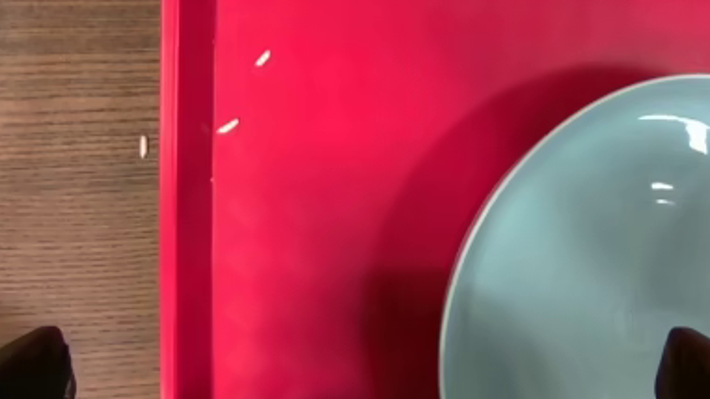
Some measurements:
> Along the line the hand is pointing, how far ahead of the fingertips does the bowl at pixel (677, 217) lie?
The fingertips would draw level with the bowl at pixel (677, 217) after a forward move of 0.126 m.
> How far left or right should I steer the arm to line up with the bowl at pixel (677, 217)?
The side offset from the fingertips to the bowl at pixel (677, 217) works out to 0.119 m to the right.
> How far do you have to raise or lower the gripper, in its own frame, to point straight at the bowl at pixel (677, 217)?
The gripper's vertical error to the bowl at pixel (677, 217), expressed in its own frame, is 0.055 m down.
